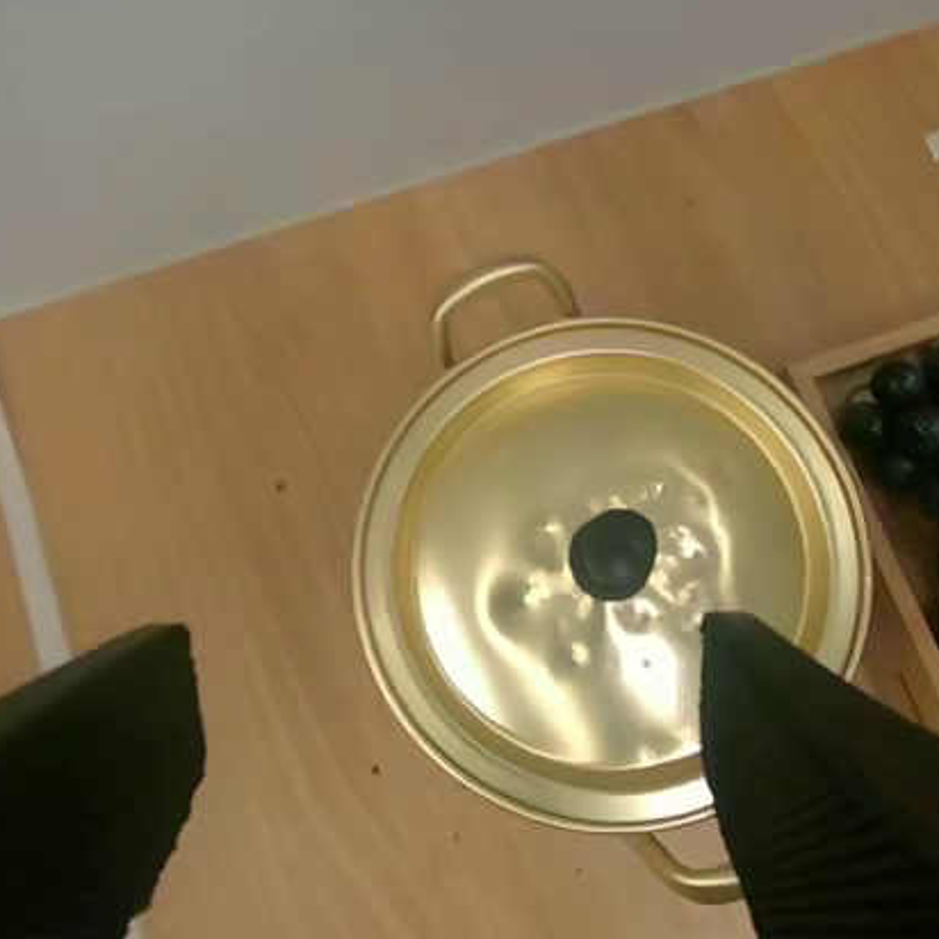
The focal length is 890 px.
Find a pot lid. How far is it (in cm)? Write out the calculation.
Location: (536, 456)
Edges: (495, 803), (727, 348)
Apparent size = √((727 - 495)² + (803 - 348)²) = 511 px
True size ≈ 17.1 cm
Distance from the camera = focal length · true size / apparent size = 890 · 17.1 / 511 = 29.8 cm
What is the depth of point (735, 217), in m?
0.413
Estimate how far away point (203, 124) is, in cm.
32.6
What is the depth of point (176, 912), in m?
0.328
